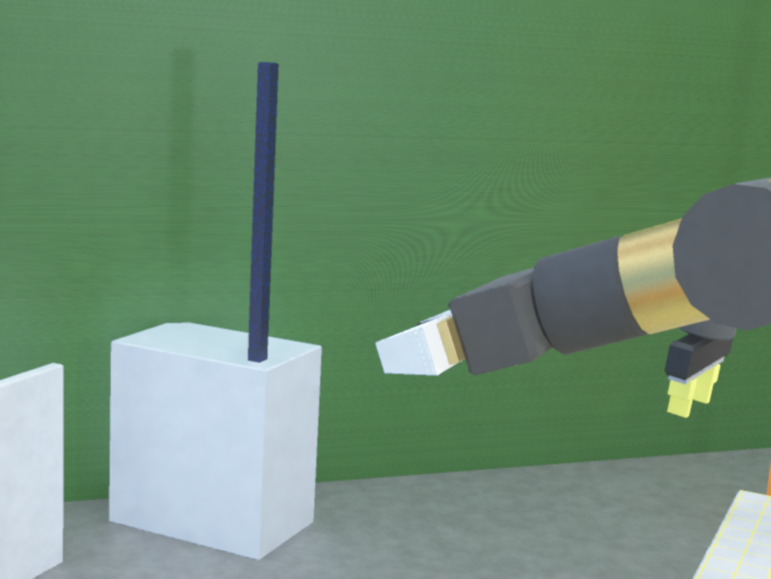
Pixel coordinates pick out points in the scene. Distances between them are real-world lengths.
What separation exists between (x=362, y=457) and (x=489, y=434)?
42.0 cm

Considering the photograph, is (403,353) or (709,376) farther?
(709,376)

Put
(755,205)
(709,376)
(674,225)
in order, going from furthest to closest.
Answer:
(709,376)
(674,225)
(755,205)

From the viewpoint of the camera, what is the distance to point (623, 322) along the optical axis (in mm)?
636

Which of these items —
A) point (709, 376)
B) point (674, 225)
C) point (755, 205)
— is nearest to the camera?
point (755, 205)

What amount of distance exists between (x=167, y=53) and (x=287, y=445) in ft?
3.556

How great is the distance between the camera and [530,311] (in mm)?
649

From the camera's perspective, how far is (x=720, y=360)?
146.6cm

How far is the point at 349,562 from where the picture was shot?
10.380 feet

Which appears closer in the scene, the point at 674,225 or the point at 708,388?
the point at 674,225

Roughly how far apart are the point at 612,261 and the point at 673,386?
79.6 centimetres

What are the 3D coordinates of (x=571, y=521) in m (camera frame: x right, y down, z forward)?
(0.532, 0.661, 3.514)

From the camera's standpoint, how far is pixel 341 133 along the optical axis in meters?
3.492

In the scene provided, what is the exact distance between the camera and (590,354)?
3.936m

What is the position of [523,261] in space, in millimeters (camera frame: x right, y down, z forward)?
(424, -84, 3781)

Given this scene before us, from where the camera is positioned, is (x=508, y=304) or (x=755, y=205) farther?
(x=508, y=304)

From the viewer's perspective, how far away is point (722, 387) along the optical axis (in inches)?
163.13

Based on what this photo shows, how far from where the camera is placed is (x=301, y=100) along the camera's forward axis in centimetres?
343.1

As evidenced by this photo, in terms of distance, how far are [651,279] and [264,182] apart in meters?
2.430

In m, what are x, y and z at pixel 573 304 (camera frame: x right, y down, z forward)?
(0.098, 0.008, 0.641)

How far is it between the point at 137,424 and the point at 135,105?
842 millimetres

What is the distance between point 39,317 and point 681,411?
7.516ft

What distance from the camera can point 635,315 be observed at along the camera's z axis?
63.1cm
